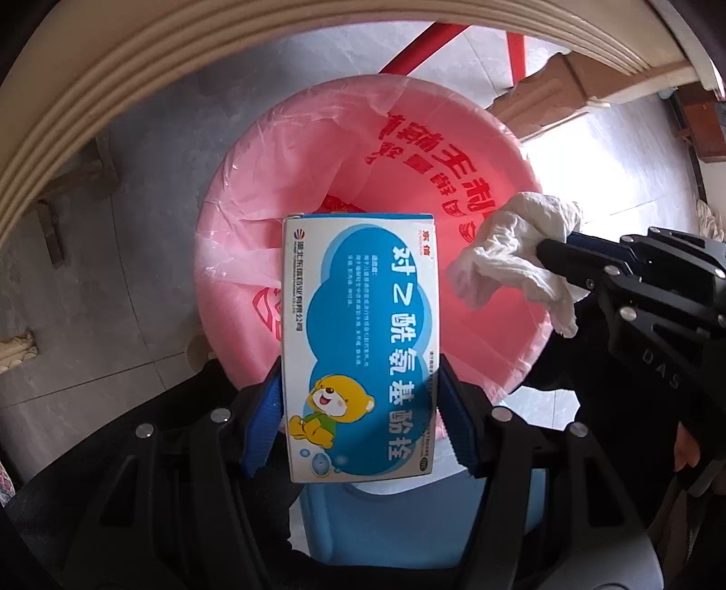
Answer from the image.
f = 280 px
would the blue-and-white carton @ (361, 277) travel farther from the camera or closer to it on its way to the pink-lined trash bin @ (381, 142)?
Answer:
farther
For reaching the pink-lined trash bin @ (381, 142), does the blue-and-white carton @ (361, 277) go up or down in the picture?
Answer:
up
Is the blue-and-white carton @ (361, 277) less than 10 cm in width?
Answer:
yes
